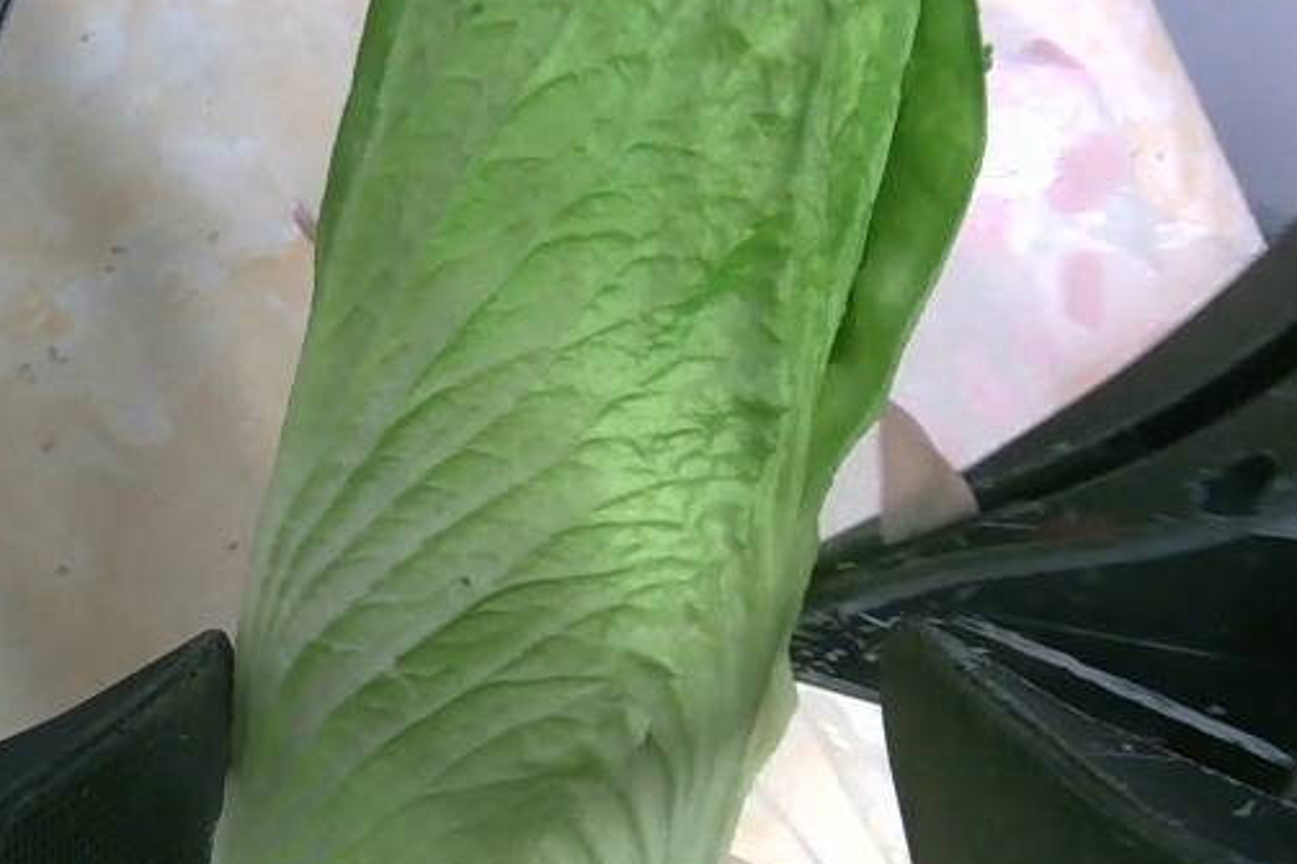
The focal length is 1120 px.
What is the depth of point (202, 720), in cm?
13.0
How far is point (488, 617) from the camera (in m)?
0.123
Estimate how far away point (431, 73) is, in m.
0.117
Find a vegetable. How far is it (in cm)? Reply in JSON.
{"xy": [651, 171], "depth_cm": 11.6}
